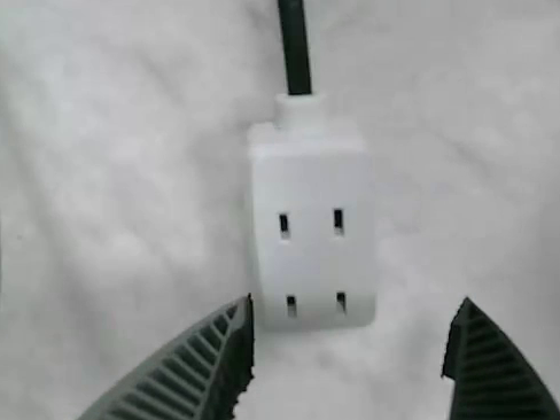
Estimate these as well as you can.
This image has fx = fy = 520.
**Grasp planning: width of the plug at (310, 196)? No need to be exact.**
25 mm

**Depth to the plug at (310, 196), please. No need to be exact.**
105 mm

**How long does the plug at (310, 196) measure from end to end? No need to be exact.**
51 mm

